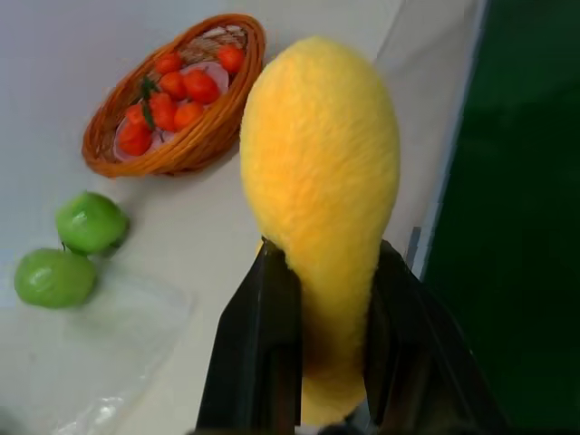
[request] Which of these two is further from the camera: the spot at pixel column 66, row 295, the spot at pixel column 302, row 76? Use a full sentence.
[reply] Between the spot at pixel column 302, row 76 and the spot at pixel column 66, row 295, the one that lies farther from the camera is the spot at pixel column 66, row 295.
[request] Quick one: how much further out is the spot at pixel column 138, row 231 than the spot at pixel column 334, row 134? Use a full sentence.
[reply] Behind the spot at pixel column 334, row 134, at a greater camera distance, sits the spot at pixel column 138, row 231, by 37 cm.
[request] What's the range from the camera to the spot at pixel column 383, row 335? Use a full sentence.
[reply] Seen from the camera, the spot at pixel column 383, row 335 lies at a depth of 6 cm.
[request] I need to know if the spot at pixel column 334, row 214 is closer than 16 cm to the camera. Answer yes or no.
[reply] yes
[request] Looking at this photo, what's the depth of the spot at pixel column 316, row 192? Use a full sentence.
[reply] Along the camera's viewing axis, the spot at pixel column 316, row 192 is 7 cm out.
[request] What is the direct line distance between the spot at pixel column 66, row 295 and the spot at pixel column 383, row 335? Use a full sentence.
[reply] The 3D distance between the spot at pixel column 66, row 295 and the spot at pixel column 383, row 335 comes to 41 cm.
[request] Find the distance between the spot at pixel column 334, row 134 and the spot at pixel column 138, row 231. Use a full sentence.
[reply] The distance separating the spot at pixel column 334, row 134 and the spot at pixel column 138, row 231 is roughly 42 cm.
